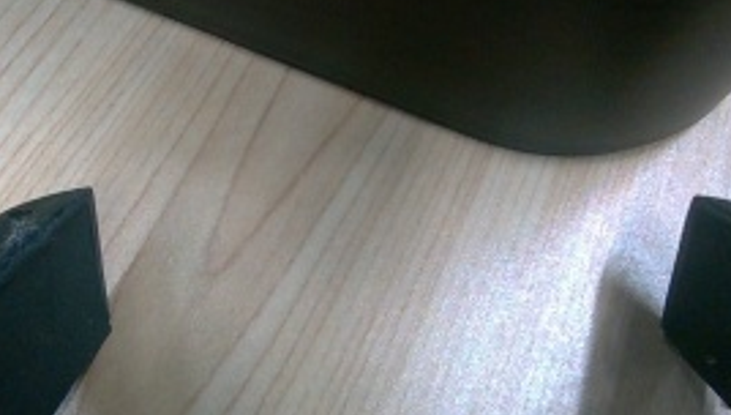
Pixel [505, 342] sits 96mm from the camera.
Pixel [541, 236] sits 104mm from the camera.
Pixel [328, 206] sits 104mm from the camera.
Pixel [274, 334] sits 94mm from the camera.
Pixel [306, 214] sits 103mm from the camera.
